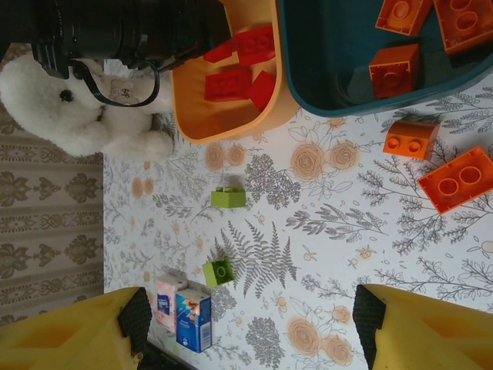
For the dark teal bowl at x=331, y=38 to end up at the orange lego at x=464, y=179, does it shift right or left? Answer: right
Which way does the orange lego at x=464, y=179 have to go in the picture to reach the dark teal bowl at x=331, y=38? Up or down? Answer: up
